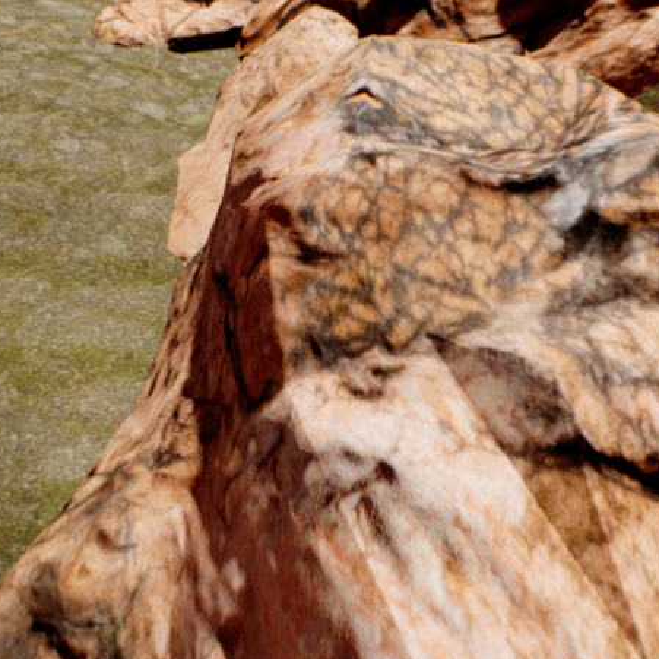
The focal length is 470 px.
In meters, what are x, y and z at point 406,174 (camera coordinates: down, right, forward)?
(-1.46, 0.73, 4.49)

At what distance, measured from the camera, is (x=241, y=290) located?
5.50 meters

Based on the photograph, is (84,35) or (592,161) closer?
(592,161)

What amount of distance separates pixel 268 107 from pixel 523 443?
6777 mm

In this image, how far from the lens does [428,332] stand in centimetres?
402

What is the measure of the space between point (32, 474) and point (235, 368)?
5.56 metres

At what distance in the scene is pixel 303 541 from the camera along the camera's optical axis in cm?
367

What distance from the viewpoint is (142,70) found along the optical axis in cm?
1690

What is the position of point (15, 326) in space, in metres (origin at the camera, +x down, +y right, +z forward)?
(-0.05, -6.98, 10.38)

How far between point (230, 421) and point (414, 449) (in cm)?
305

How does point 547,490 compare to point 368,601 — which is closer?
point 368,601

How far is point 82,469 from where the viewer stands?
27.9 feet

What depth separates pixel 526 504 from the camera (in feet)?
10.4

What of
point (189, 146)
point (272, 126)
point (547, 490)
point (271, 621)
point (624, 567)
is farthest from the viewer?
point (189, 146)

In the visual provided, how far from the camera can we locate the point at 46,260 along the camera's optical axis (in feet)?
38.8

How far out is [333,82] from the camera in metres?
5.99

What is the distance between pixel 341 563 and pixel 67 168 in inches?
554

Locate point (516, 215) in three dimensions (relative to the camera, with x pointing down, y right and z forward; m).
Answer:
(-0.98, 1.63, 4.12)

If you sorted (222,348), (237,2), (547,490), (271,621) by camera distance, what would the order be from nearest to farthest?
(547,490)
(271,621)
(222,348)
(237,2)

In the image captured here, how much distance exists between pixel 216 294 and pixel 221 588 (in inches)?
146

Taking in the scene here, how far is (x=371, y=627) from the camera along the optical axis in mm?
2823

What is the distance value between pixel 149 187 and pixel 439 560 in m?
13.5
